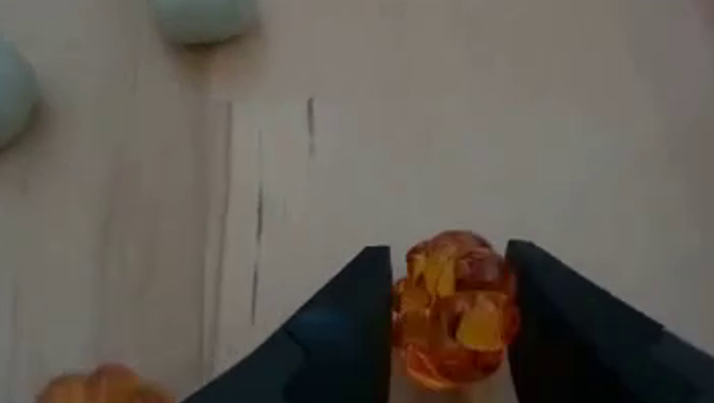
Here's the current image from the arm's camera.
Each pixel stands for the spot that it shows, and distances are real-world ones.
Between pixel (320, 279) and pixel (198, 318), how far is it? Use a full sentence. Pixel (198, 318) and pixel (320, 279) are 0.022m apart.
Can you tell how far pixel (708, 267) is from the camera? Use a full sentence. From the lens, pixel (708, 267) is about 0.120m away.
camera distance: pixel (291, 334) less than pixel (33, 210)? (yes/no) Yes.
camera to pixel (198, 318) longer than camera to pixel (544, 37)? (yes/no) No.
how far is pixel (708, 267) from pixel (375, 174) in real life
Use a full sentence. The distance of pixel (375, 174) from pixel (708, 267) is about 0.065m.
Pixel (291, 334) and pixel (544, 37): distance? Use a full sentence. The Euclidean distance from pixel (291, 334) to pixel (544, 37) measures 0.101m.
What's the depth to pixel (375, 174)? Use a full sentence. The camera is separated from pixel (375, 174) by 0.130m.
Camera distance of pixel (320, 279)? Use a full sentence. The estimated depth of pixel (320, 279) from the camera is 0.120m.
